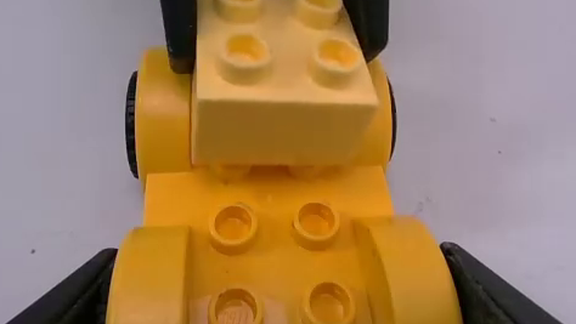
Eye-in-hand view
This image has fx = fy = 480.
(1) Find: distance between gripper tips and the pale yellow block at 281,87. I need it in cm. A rough figure will do. Just the number.
Solution: 4
